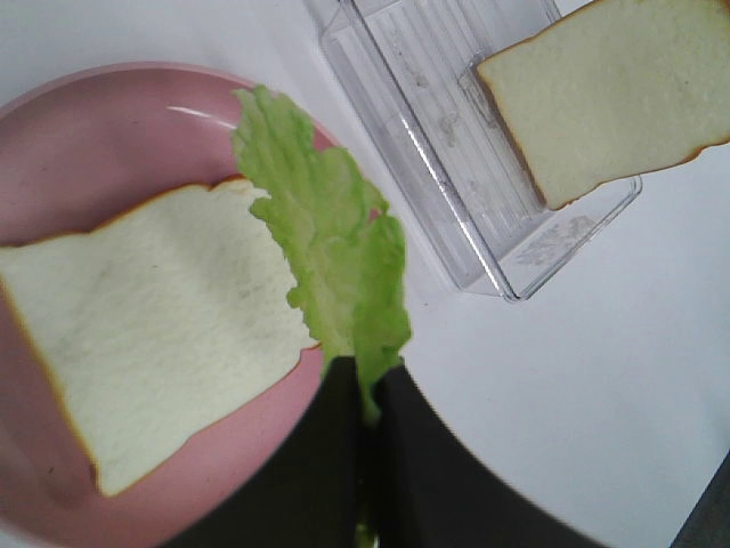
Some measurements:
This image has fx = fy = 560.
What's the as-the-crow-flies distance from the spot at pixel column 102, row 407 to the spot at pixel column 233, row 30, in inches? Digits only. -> 7.7
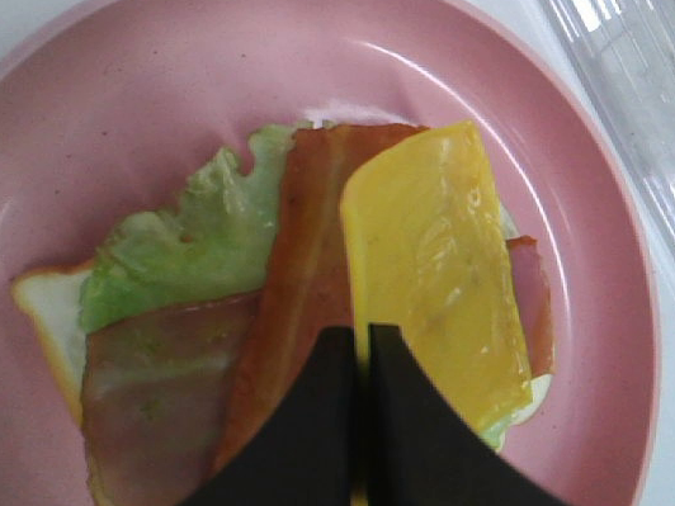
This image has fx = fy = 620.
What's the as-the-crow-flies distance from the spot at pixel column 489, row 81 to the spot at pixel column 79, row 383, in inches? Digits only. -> 5.5
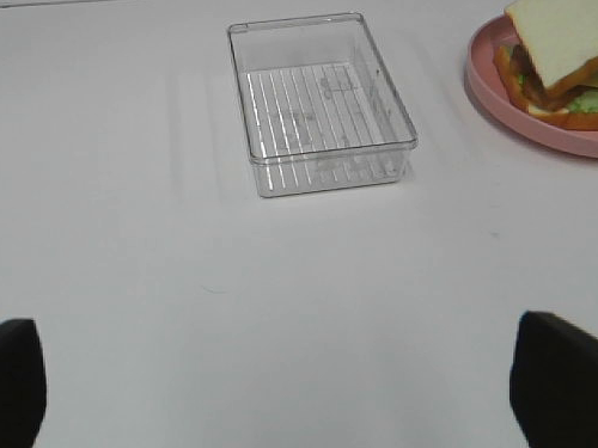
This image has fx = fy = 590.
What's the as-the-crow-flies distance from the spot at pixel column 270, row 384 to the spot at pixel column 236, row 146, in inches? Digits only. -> 8.8
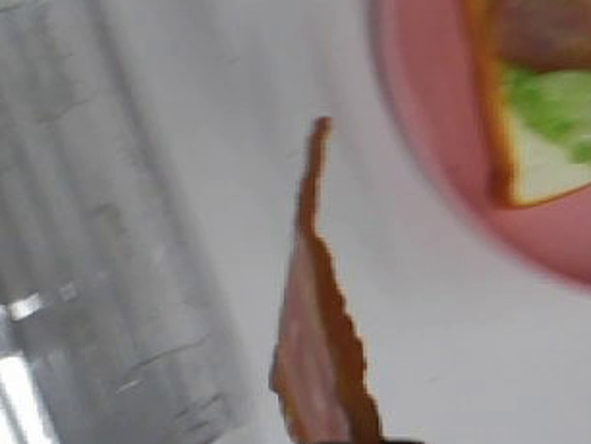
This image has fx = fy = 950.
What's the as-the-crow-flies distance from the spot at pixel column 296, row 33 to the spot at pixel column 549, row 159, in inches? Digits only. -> 4.1
